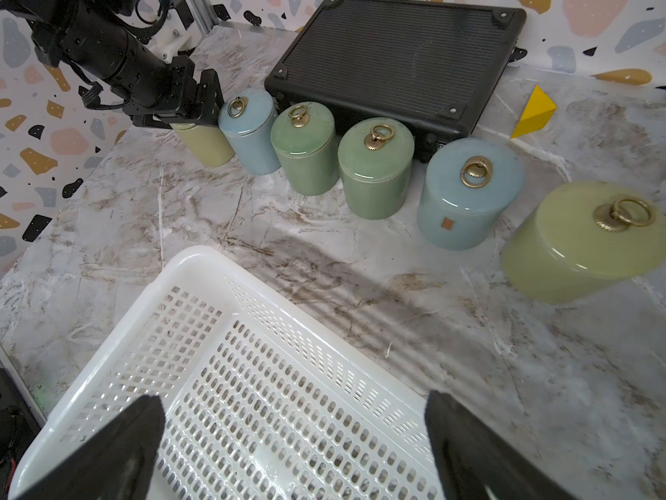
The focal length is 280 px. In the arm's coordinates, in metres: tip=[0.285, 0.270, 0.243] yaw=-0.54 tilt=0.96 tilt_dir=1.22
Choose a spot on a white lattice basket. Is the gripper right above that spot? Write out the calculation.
White lattice basket: pixel (197, 255)
Spot straight below the gripper: (354, 405)
Gap right in the picture ≈ -0.137 m
Gap up in the picture ≈ 0.123 m
Picture right, in the arm's axes = (cos(yaw), sin(yaw)) = (cos(-0.54), sin(-0.54)) = (0.858, -0.514)
Picture up, in the arm's axes = (-sin(yaw), cos(yaw)) = (0.514, 0.858)
Move = gap right × picture right + gap up × picture up = -0.137 × (0.858, -0.514) + 0.123 × (0.514, 0.858) = (-0.054, 0.176) m
New position = tip + move = (0.285, 0.270) + (-0.054, 0.176) = (0.231, 0.446) m
Length of the move = √((-0.054)² + 0.176²) = 0.184 m
Lined up (within 0.02 m)? 0.184 ≥ 0.02, so no
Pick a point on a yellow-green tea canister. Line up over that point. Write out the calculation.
Yellow-green tea canister: pixel (205, 142)
Spot straight below the gripper: (354, 405)
Gap right in the picture ≈ -0.187 m
Gap up in the picture ≈ 0.326 m
Picture right, in the arm's axes = (cos(yaw), sin(yaw)) = (cos(-0.54), sin(-0.54)) = (0.858, -0.514)
Picture up, in the arm's axes = (-sin(yaw), cos(yaw)) = (0.514, 0.858)
Move = gap right × picture right + gap up × picture up = -0.187 × (0.858, -0.514) + 0.326 × (0.514, 0.858) = (0.007, 0.376) m
New position = tip + move = (0.285, 0.270) + (0.007, 0.376) = (0.292, 0.646) m
Length of the move = √(0.007² + 0.376²) = 0.376 m
Lined up before the move (within 0.02 m)? 0.376 ≥ 0.02, so no
